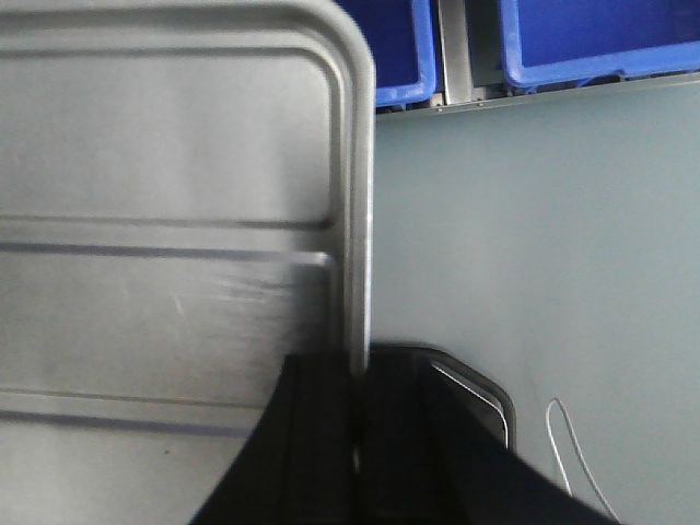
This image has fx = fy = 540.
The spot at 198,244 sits 14 cm from the camera.
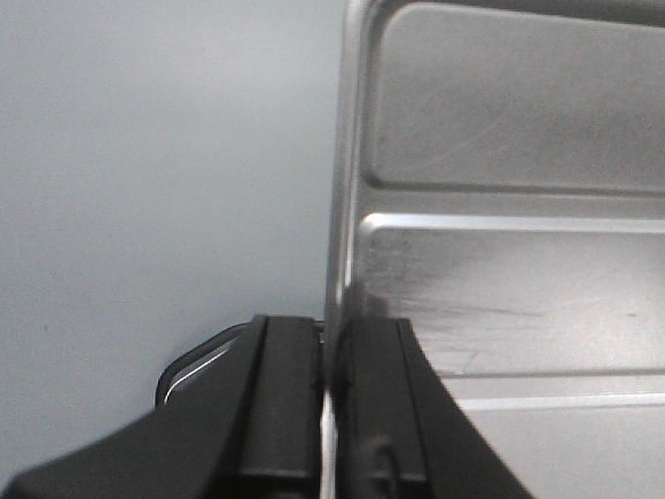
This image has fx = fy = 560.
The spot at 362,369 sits 10 cm from the camera.
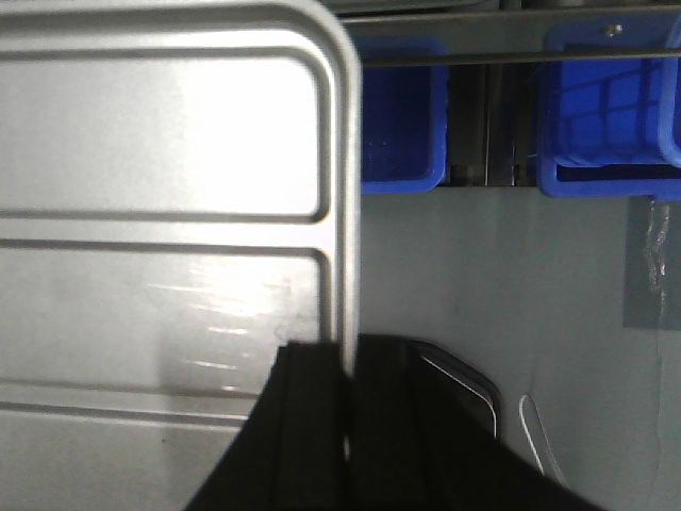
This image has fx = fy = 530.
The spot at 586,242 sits 101 cm from the camera.
